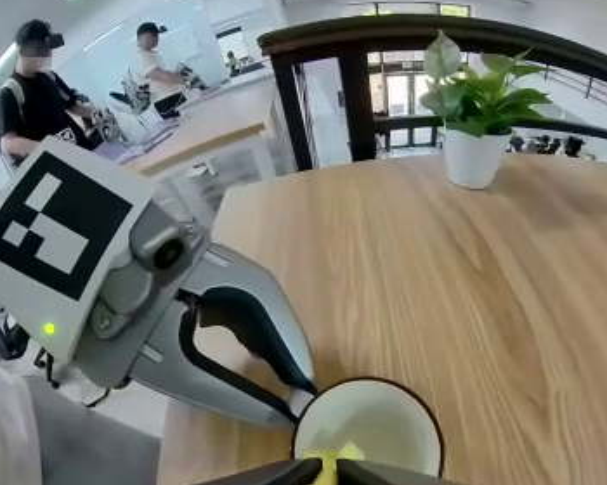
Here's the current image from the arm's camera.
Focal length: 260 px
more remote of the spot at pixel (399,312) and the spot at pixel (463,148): The spot at pixel (463,148).
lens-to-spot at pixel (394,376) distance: 20.2 cm.
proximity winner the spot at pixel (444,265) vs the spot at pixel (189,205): The spot at pixel (444,265).
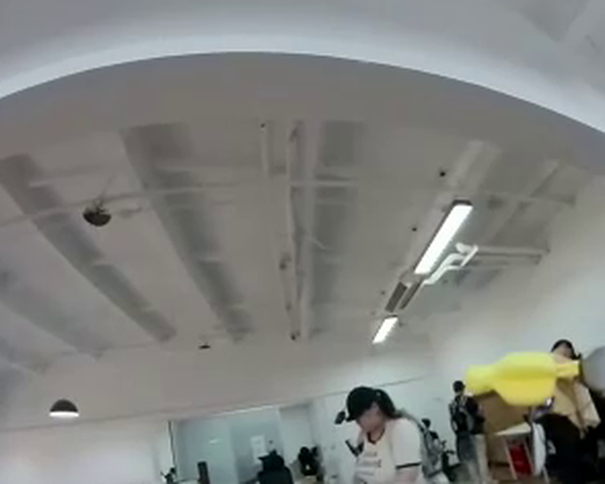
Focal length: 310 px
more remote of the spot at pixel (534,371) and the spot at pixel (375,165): The spot at pixel (375,165).
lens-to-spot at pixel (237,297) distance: 492.1 cm.
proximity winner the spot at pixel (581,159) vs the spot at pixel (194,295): The spot at pixel (581,159).
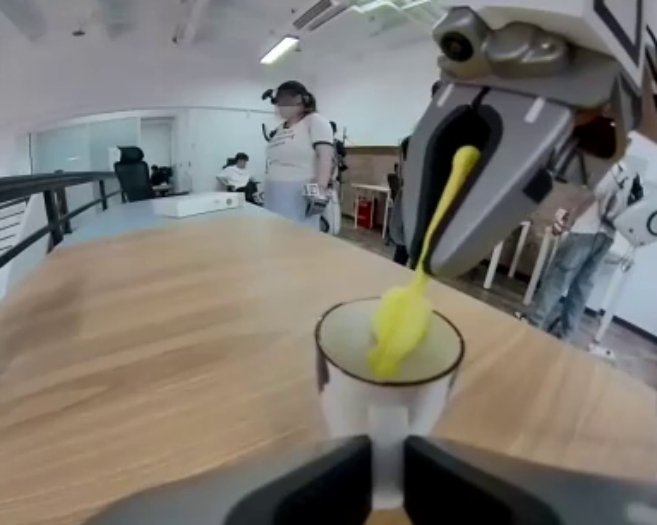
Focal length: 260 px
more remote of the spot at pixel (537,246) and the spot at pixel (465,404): The spot at pixel (537,246).
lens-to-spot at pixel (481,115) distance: 11.5 cm.
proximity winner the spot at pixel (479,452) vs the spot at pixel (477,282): The spot at pixel (479,452).
